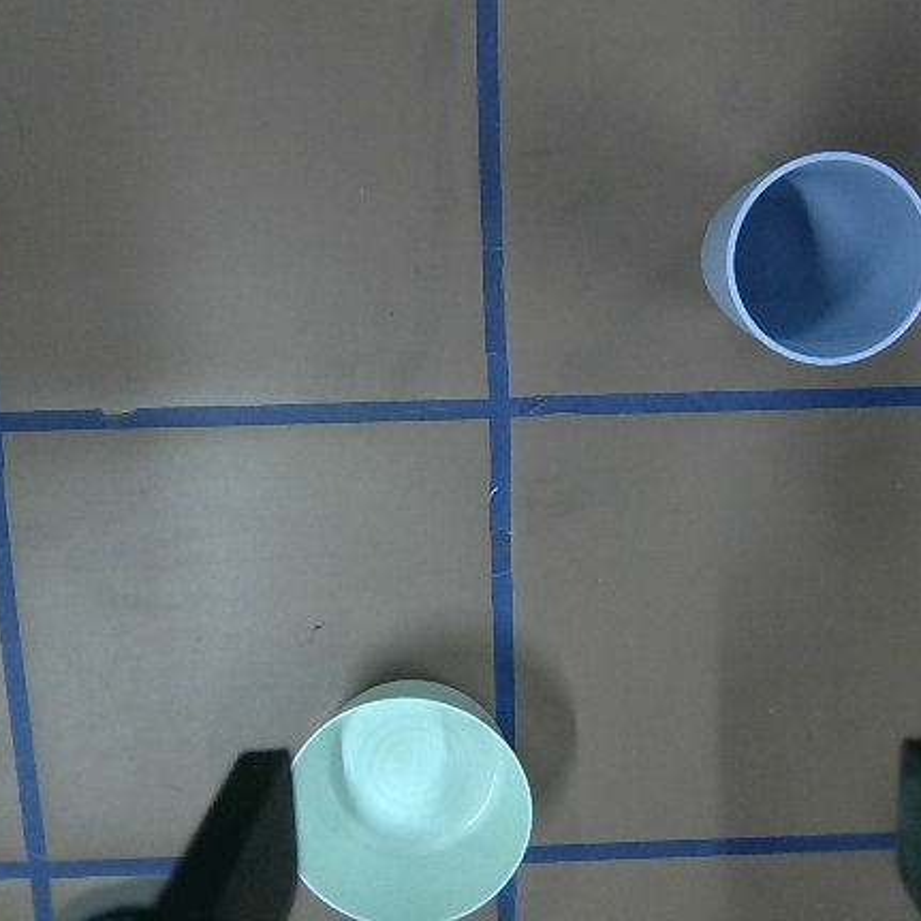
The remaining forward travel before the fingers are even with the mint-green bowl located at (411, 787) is 33.5 centimeters.
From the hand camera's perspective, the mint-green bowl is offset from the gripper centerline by 17.6 centimeters down.
